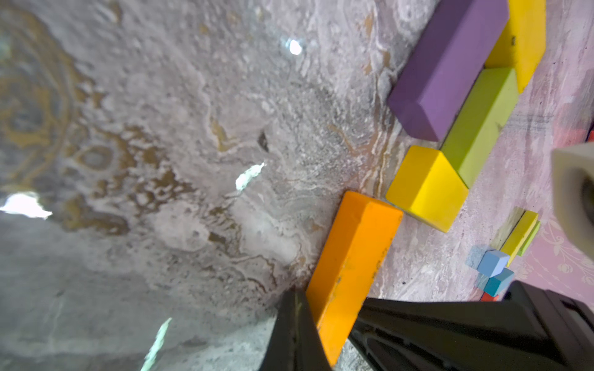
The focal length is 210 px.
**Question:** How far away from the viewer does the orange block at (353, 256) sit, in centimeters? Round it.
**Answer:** Close to 9 centimeters.

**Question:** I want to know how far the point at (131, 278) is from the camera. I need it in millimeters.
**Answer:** 58 millimeters.

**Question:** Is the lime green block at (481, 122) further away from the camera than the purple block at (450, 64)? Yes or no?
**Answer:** Yes

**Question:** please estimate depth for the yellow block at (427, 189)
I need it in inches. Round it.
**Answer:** Looks like 4 inches.

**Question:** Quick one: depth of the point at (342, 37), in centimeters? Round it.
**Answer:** It's roughly 7 centimeters from the lens.

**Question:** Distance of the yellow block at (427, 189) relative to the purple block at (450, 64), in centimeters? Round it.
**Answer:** The distance is about 5 centimeters.

